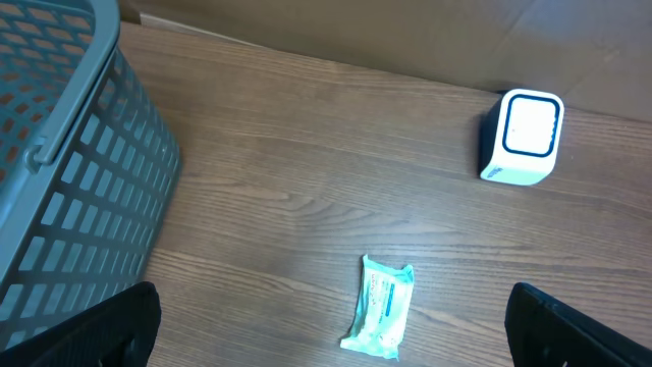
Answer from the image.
Where does the packet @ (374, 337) sit laterally compared with the fingertips? (Unit: cm)
=> right: 6.1 cm
What's the depth of the packet in this frame? (Unit: cm)
=> 43.0 cm
